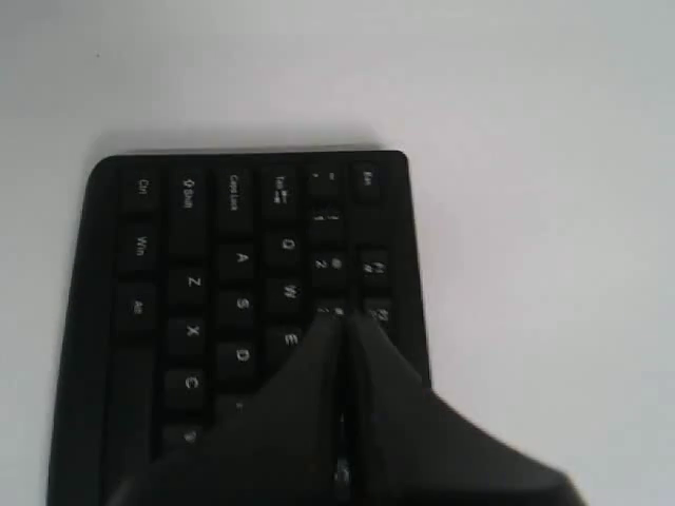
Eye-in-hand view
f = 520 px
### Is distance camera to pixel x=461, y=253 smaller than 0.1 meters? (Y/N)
N.

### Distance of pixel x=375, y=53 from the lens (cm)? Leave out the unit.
26.1

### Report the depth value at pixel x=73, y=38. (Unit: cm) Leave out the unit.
25.3

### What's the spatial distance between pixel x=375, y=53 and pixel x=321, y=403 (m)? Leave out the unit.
0.219

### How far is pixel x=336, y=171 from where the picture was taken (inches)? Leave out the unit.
8.8

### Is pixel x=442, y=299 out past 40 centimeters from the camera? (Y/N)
N.

